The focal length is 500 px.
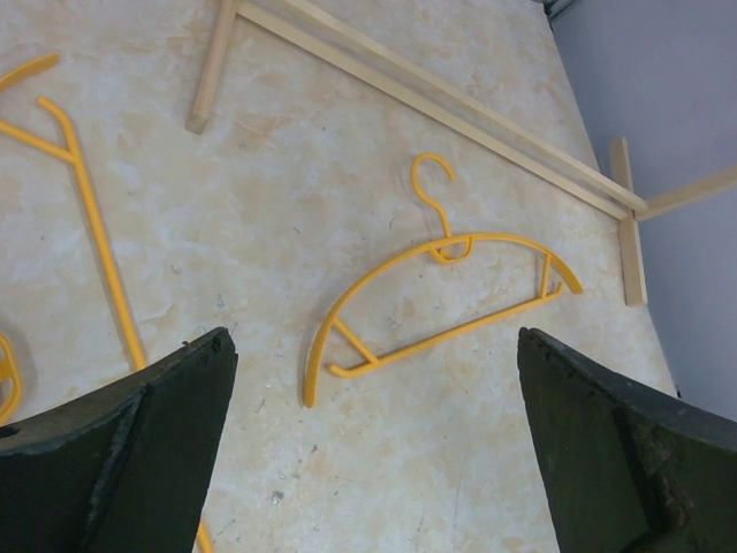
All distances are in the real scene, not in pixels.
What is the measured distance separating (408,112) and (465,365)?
0.899 ft

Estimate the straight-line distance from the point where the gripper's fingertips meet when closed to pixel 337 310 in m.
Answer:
0.251

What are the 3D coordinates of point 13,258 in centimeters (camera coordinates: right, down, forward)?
(-21.8, -1.1, 30.5)

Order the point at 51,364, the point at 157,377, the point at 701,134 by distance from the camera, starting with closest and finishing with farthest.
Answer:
the point at 157,377 < the point at 51,364 < the point at 701,134

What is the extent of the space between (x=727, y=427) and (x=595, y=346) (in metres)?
0.581

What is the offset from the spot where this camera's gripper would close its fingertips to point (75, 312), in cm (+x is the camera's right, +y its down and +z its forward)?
(-18.8, 0.4, 16.6)

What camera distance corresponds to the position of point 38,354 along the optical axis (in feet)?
0.979

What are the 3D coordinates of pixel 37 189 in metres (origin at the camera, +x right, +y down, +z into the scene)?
(-0.214, -0.056, 0.322)

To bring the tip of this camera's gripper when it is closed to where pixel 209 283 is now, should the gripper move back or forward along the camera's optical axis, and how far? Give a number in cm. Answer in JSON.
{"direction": "forward", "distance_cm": 21.7}

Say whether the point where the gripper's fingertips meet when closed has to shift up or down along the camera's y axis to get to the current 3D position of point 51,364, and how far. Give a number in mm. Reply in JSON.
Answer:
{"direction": "down", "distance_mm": 34}

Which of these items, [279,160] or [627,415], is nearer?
[627,415]

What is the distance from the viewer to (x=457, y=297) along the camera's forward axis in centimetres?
50.1

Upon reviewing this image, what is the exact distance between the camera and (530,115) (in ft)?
2.193

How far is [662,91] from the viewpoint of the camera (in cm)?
71.6

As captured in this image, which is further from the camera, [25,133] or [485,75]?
[485,75]

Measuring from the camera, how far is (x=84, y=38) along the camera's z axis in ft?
1.197

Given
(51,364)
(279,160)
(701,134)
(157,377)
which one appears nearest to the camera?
(157,377)

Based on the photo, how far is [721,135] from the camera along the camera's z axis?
666mm

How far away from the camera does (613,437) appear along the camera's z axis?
0.289 ft

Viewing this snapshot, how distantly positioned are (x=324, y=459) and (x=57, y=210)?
25.5cm

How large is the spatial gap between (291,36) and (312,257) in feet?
0.698

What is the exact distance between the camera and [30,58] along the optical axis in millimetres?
341

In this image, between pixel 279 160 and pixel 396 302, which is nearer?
pixel 279 160

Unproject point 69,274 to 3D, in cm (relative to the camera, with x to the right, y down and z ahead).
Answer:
(-19.1, -0.1, 31.9)

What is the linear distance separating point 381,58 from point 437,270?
211 millimetres

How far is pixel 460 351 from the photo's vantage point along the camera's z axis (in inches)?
19.07

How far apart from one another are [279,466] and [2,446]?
1.034 feet
